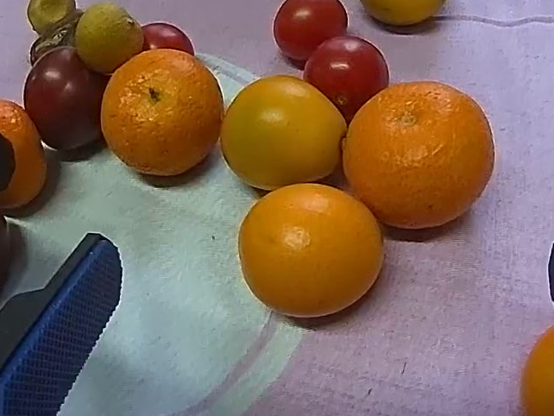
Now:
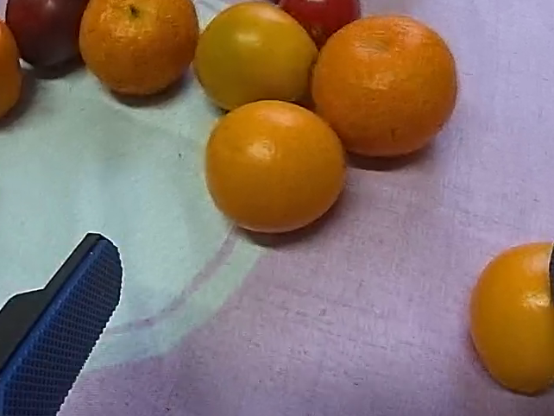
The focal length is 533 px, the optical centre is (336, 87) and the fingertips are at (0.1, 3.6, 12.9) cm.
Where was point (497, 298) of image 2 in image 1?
[546, 368]
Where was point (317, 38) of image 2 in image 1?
[344, 109]
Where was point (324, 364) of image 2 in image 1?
out of view
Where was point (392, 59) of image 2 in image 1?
[423, 133]
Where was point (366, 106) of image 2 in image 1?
[400, 185]
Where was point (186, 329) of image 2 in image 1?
out of view
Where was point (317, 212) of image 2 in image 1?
[356, 295]
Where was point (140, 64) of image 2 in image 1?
[164, 149]
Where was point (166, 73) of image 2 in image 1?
[191, 154]
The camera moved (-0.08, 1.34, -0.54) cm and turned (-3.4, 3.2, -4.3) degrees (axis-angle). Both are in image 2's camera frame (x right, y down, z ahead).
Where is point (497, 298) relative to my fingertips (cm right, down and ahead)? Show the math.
In image 1: (546, 368)
Lens distortion: too large to triangulate
Depth by eye ≈ 11.9 cm
Right of the camera ≈ 3.9 cm
Down from the camera ≈ 5.2 cm
Offset = (right, down, depth) - fingertips = (3.9, 5.2, 11.9) - (0.1, 3.6, 12.9) = (3.8, 1.6, -1.0) cm
Is that point where the fingertips would close? maybe
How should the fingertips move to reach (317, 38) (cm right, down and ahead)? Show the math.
In image 1: (344, 109)
Lens distortion: small
Corrected for the turn = (344, 109) rotated by (3.4, -3.2, 4.3) degrees = (314, 77)
Disparity in y = 77 - 38 = 39 px
Pixels from centre = 77 - 87 = -10 px
Depth = (focal length × move down - pixels from centre × move ahead) / disparity = (533 × 1.34 - (-10) × (-0.54)) / 39 = (714.22 - 5.4) / 39 = 708.82 / 39 = 18.2 cm
Right of the camera = (x - centre x) × depth / focal length = (317 - 336) × 18.2 / 533 = -0.6 cm
Down from the camera = (y - centre y) × depth / focal length = (38 - 87) × 18.2 / 533 = -1.7 cm
Offset = (right, down, depth) - fingertips = (-0.6, -1.7, 18.2) - (0.1, 3.6, 12.9) = (-0.7, -5.3, 5.3) cm
Is that point where the fingertips would close? no
